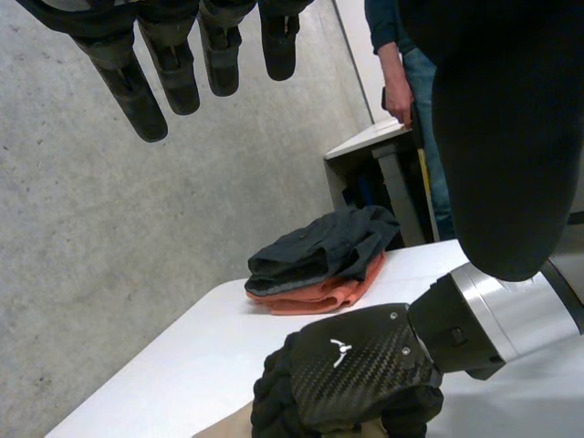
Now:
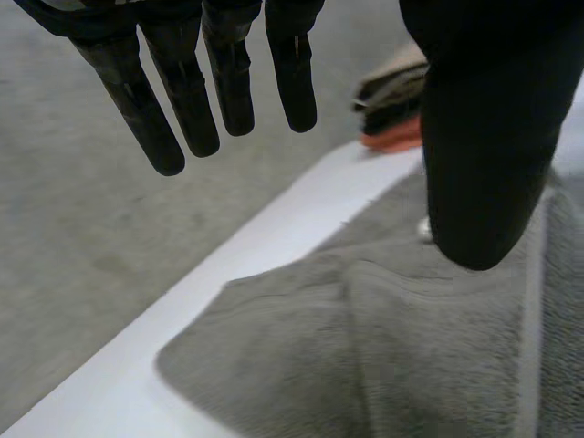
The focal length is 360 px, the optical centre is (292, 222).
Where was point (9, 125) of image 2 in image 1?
out of view
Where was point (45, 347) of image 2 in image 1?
out of view
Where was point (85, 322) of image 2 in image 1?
out of view
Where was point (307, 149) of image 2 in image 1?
[191, 284]
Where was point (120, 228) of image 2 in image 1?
out of view
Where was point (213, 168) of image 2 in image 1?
[74, 313]
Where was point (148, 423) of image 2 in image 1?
out of view
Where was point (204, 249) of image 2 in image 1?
[44, 424]
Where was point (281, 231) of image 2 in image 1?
[151, 409]
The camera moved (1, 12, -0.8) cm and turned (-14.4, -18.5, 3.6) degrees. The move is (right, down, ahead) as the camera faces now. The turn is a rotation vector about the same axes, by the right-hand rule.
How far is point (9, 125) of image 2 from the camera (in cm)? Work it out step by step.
Same point in image 1: out of view, so can't triangulate
Depth by eye ≈ 54.7 cm
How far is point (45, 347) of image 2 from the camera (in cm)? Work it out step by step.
Same point in image 1: out of view, so can't triangulate
Depth by eye ≈ 54.8 cm
